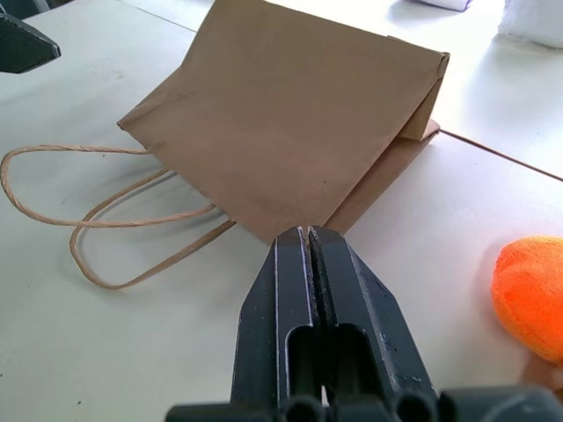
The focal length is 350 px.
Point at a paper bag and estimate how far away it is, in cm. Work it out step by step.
Pixel: (280, 113)
Endpoints: (216, 203), (355, 29)
Span in pixels = sqrt((355 - 216)^2 + (203 - 29)^2) = 223 px
True span ≈ 14.1 cm
Distance from the camera = focal length * true span / span in pixels = 350 * 14.1 / 223 = 22.1 cm
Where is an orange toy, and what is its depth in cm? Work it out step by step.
Pixel: (526, 289)
Endpoints: (526, 238), (526, 344)
Span in pixels = 344 - 238 = 106 px
True span ≈ 5.1 cm
Distance from the camera = focal length * true span / span in pixels = 350 * 5.1 / 106 = 16.8 cm
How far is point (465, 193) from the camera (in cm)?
23.1
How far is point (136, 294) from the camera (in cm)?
20.7
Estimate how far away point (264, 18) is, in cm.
25.4
